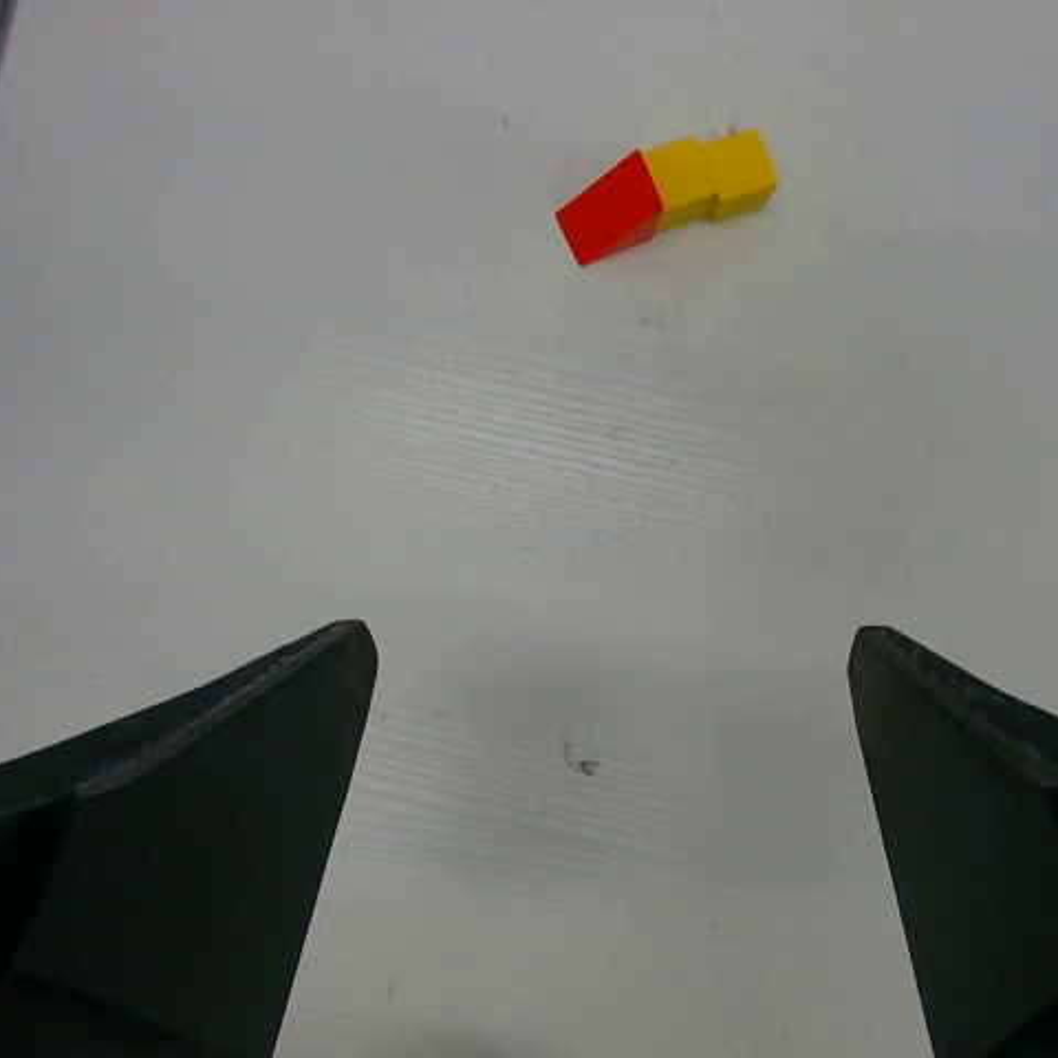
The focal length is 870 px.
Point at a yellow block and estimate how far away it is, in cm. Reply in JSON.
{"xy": [679, 170], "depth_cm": 33.8}
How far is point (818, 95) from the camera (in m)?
0.371
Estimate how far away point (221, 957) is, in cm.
9.8
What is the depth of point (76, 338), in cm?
33.7
